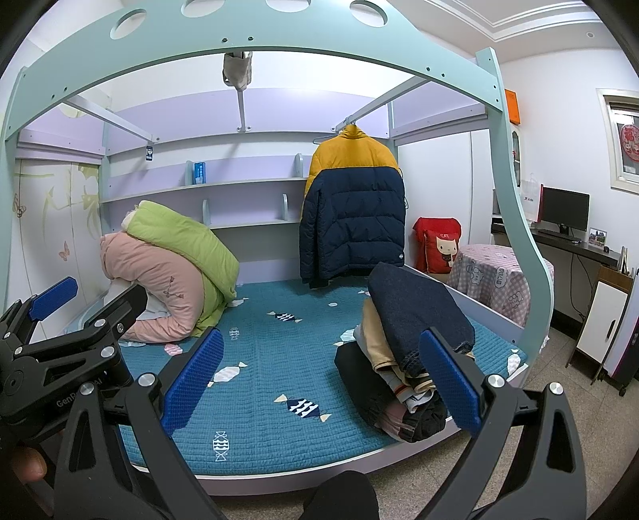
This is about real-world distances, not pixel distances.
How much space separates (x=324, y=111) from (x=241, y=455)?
1652mm

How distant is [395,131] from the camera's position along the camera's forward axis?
1.384 m

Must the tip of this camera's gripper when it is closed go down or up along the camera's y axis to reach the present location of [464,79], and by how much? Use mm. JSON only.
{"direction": "up", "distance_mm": 647}

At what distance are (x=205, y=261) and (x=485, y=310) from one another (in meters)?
1.243

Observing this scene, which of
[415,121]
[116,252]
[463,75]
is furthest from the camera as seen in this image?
[415,121]

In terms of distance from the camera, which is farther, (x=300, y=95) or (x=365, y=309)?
(x=300, y=95)

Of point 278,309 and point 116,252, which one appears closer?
point 116,252

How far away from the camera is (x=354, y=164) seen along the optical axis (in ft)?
3.816

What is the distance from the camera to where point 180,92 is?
40.59 inches

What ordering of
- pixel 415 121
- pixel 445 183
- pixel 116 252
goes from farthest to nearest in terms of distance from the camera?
pixel 445 183
pixel 415 121
pixel 116 252

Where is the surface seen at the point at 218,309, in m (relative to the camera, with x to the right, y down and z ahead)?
(-0.480, 0.231, 1.067)

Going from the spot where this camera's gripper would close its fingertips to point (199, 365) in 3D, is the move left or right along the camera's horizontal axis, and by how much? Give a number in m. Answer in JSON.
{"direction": "left", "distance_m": 0.054}

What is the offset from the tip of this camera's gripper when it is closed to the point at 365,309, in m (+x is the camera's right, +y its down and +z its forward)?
(0.115, 0.093, 0.496)

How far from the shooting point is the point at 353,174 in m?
1.164

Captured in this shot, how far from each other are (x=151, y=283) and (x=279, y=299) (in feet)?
2.248

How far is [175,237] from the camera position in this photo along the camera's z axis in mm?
911

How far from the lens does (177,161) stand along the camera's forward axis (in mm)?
1178

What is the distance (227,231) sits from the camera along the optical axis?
1.400m

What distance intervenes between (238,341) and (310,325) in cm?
31.7

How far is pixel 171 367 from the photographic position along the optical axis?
0.080 m

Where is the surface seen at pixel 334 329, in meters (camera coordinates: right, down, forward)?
(0.059, 0.288, 0.999)

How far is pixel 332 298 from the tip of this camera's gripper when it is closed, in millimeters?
1185

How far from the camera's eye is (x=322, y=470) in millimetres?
413

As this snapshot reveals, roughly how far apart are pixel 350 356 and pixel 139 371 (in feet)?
2.353

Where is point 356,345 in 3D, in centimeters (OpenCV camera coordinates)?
(10.0, 23.5, 64.8)

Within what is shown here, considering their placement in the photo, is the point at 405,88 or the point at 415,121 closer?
the point at 405,88

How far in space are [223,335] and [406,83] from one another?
1198 mm
